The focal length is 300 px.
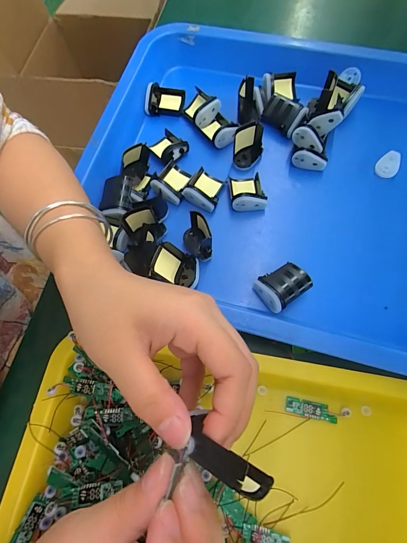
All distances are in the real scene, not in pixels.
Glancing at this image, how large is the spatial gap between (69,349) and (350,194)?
0.31 meters

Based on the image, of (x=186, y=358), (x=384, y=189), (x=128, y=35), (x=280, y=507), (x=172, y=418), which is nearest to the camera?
(x=172, y=418)

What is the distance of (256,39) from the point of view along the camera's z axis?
13.76 inches

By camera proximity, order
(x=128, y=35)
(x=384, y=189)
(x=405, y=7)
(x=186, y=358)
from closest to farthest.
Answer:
(x=186, y=358), (x=384, y=189), (x=405, y=7), (x=128, y=35)

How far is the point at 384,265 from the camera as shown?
288 mm

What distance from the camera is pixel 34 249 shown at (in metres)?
0.22

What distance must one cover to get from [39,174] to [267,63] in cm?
29.1

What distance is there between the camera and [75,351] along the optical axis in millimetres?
245

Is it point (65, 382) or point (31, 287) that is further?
point (31, 287)

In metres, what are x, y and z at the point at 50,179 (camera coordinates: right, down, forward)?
(-0.119, -0.071, 0.235)

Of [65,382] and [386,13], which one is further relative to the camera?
[386,13]

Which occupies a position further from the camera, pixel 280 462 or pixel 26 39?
pixel 26 39

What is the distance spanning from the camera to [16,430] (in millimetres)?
258

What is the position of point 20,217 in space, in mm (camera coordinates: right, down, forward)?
(-152, -45, 250)

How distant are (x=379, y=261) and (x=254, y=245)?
0.404ft

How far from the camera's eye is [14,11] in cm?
94.1

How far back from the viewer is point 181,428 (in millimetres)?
127

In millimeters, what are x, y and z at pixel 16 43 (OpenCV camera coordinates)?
(-601, -733, 986)

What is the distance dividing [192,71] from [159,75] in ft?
0.14

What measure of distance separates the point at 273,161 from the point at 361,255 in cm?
13.9

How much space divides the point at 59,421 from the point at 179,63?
1.386 ft

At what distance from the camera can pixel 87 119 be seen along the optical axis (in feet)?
2.17

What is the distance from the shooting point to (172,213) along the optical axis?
321mm
